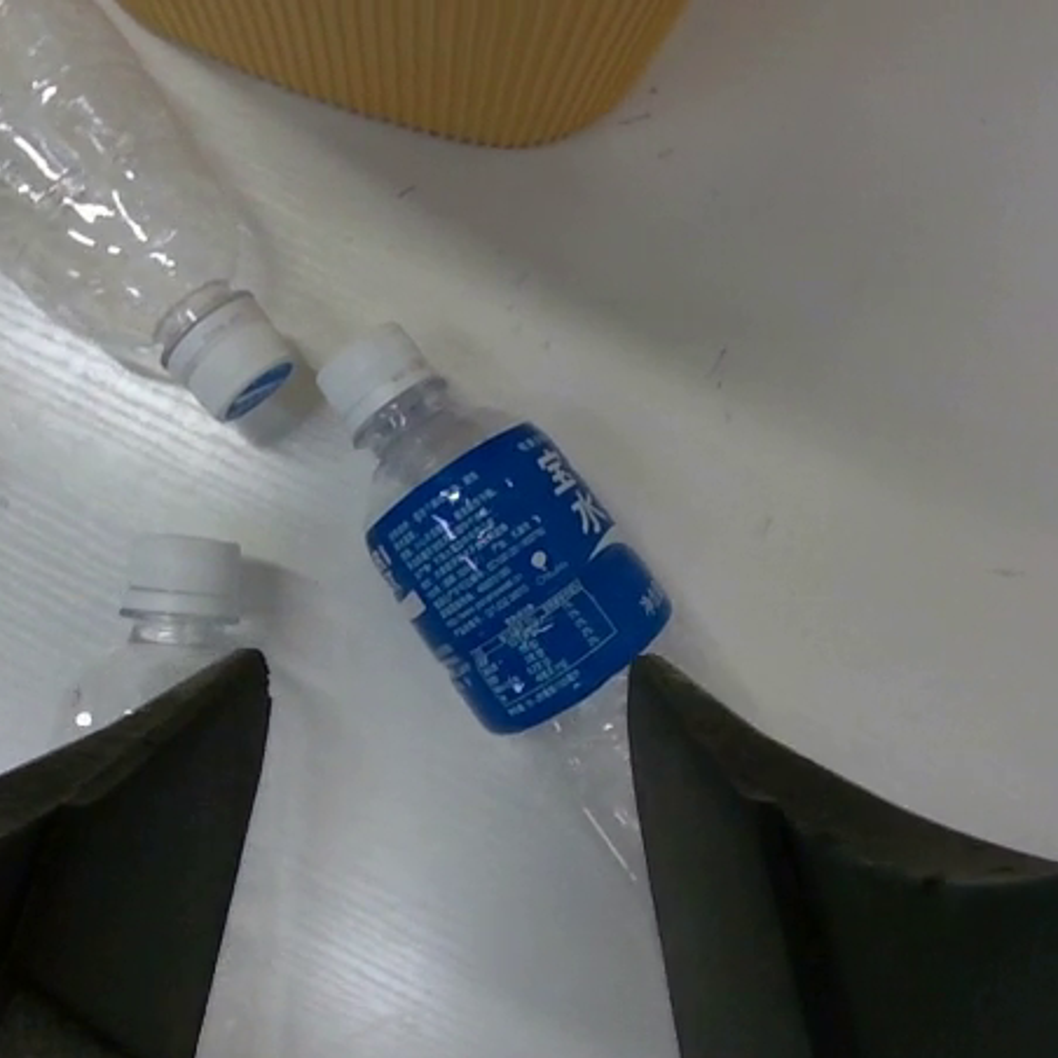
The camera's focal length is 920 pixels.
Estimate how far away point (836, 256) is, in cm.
30.6
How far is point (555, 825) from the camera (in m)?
0.30
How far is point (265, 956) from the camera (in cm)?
28.8
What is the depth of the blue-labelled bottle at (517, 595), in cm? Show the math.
Actual size ≈ 5.8 cm
Edge pixels: (435, 652), (616, 527)
Size in the image = √((616 − 435)² + (652 − 527)²) = 220 px
Distance = focal length × actual size / size in the image = 920 × 5.8 / 220 = 24.3 cm
